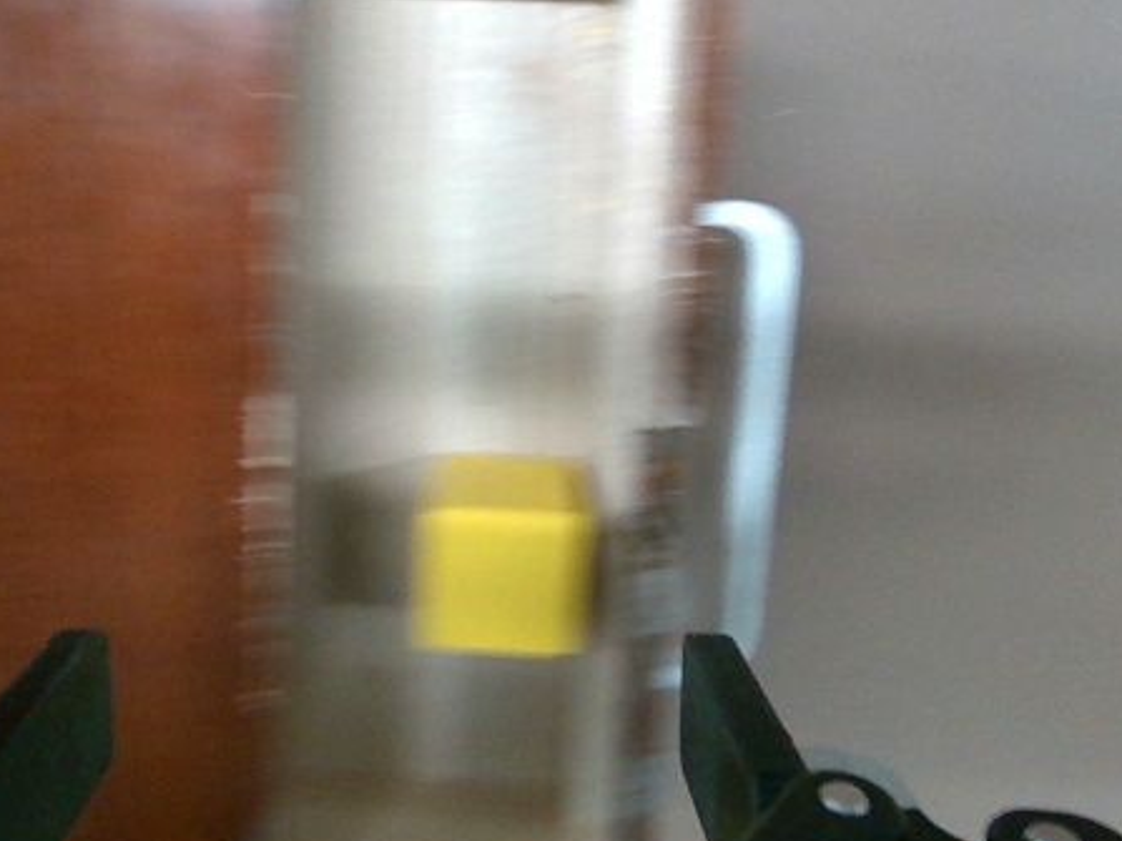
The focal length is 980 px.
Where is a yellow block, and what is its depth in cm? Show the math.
Position in the image: (505, 528)
Edges: (501, 654), (508, 455)
Size in the image = sqrt((508 - 501)^2 + (654 - 455)^2) = 199 px
Real size: about 6.9 cm
Depth = focal length * real size / size in the image = 980 * 6.9 / 199 = 34.0 cm
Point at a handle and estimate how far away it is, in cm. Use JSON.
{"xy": [744, 219], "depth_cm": 35.1}
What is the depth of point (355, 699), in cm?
39.2
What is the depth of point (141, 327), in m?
0.260
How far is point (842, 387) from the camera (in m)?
0.460
